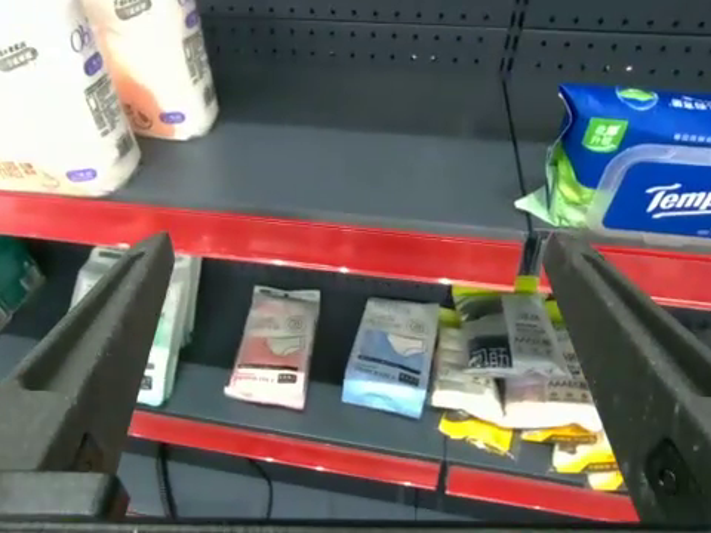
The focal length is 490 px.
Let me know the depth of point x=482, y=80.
approximately 58.6 centimetres
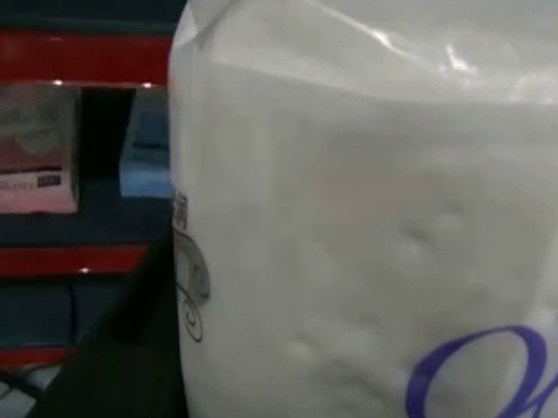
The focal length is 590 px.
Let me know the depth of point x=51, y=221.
approximately 79.2 centimetres
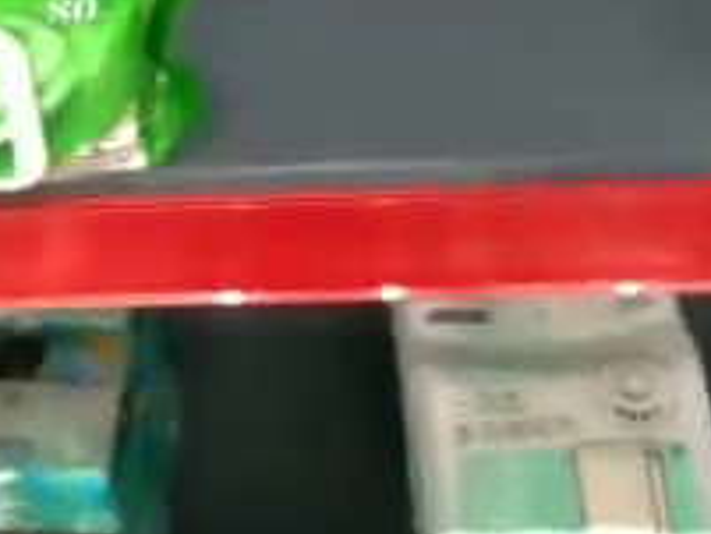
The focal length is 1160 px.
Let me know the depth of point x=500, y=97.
approximately 42.9 centimetres
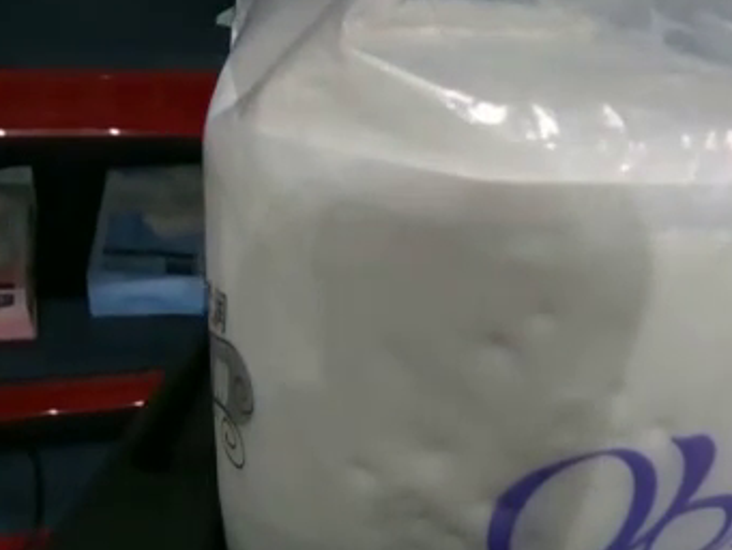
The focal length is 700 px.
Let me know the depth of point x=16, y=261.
approximately 76.1 centimetres
